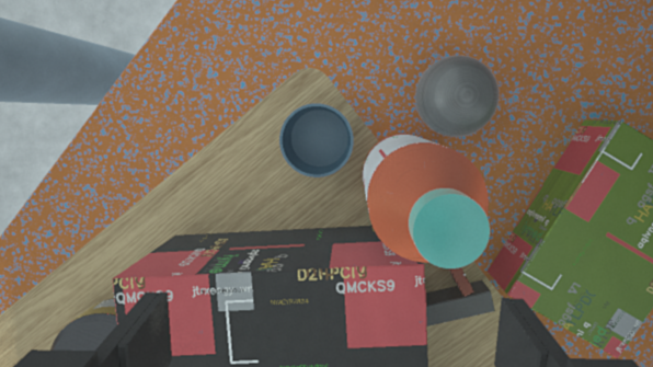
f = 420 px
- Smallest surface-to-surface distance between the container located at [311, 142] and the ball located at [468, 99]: 5 centimeters
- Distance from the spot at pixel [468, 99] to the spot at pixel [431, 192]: 11 centimeters
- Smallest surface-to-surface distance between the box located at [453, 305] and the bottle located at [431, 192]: 7 centimeters
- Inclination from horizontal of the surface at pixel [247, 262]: 90 degrees
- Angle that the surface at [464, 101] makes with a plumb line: 81 degrees
